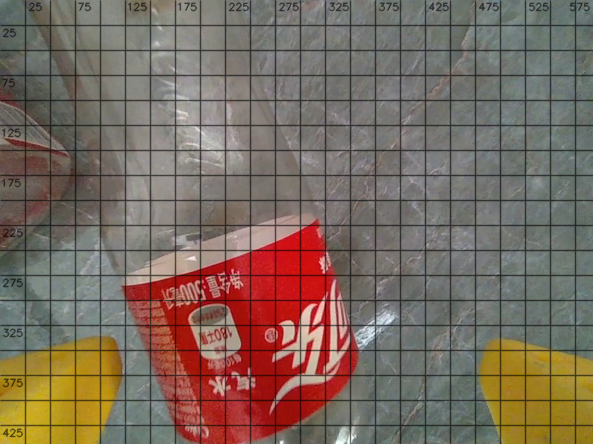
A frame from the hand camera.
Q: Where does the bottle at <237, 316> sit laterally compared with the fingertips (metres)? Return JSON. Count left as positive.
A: {"left_m": 0.015}
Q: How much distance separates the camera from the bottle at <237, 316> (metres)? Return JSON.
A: {"answer_m": 0.086}
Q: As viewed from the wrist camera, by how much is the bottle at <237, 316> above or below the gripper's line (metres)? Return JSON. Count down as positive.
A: {"down_m": -0.014}
